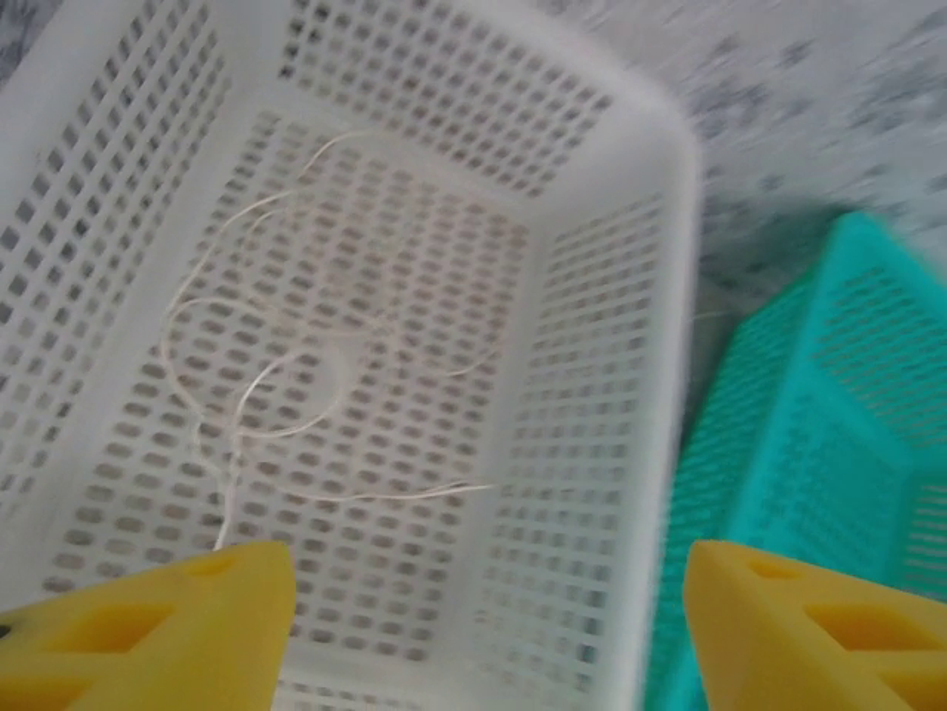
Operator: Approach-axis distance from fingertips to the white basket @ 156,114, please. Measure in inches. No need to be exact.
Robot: about 7 inches
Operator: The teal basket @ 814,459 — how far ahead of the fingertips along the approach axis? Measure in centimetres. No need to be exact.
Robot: about 28 centimetres
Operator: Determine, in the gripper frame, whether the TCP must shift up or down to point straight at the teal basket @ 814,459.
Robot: down
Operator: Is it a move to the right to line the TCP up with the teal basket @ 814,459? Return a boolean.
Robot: true
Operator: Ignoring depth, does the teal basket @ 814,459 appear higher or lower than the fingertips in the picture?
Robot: higher
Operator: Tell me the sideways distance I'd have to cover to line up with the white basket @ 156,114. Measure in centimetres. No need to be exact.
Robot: 14 centimetres to the left
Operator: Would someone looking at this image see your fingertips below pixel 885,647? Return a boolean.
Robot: false
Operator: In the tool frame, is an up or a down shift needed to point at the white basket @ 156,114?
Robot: up
